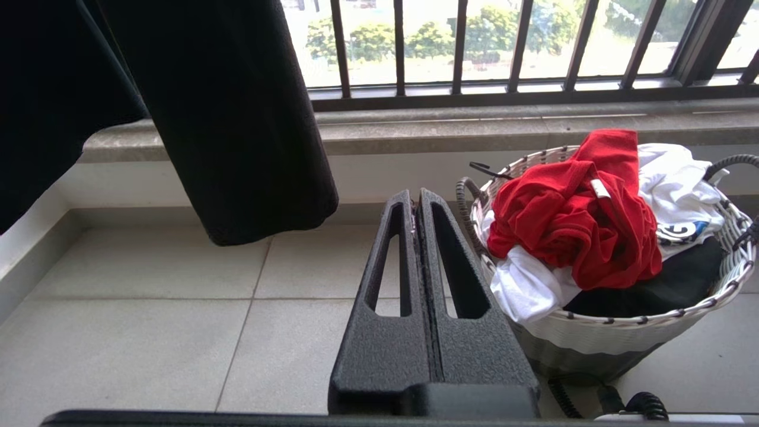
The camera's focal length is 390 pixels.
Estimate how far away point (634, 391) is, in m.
0.700
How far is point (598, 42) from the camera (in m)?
0.847
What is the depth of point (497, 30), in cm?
83.4
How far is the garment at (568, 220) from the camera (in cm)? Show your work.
Real size ≈ 16.3 cm
Opposite edges: (556, 163), (583, 288)
Apparent size = √((583 - 556)² + (288 - 163)²) = 128 px
Depth = focal length × real size / apparent size = 390 × 16.3 / 128 = 49.7 cm
